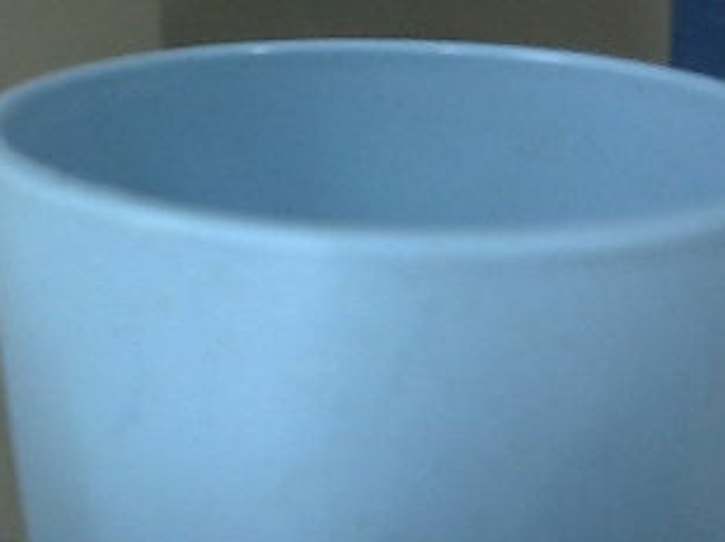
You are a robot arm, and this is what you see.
Measure how far the pale lavender-blue cup at pixel (400, 381) and the surface at (97, 99) are from each other. Roughly is fine. Tell me briefly.
Estimated: 64 mm.
Measure how far the surface at (228, 92) and the surface at (111, 310) are from each other. Roughly is fine. Tell me briefly.
Estimated: 52 mm.
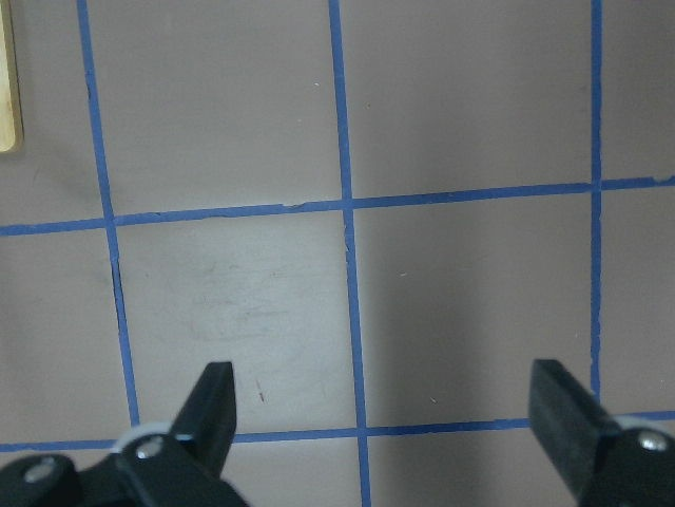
Measure how far the surface at (79, 183) and the table at pixel (384, 396) are from each other. Roughly is fine. Tell me briefly.
Estimated: 371 mm.
Measure how far the surface at (500, 193) and the surface at (87, 137) are from each other. Roughly is fine. Tell me briefly.
Estimated: 403 mm.
